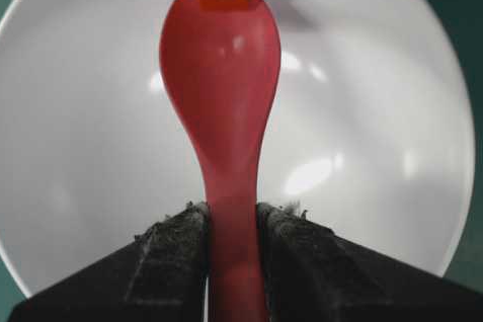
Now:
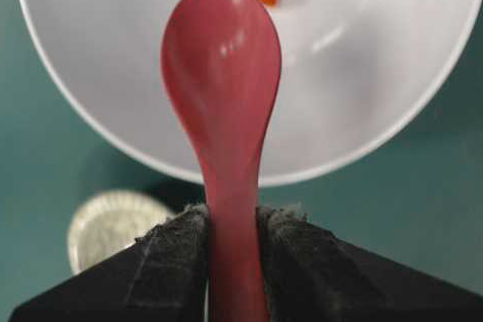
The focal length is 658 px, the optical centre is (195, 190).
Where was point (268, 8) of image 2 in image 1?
hidden
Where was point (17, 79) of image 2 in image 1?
out of view
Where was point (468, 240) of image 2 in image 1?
out of view
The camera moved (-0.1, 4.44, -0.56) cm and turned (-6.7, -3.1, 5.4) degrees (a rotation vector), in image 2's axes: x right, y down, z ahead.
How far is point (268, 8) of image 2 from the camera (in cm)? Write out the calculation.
In image 1: hidden, so can't triangulate
Estimated depth ≈ 26.5 cm
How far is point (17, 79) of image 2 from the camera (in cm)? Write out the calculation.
In image 1: out of view, so can't triangulate
Estimated depth ≈ 31.7 cm
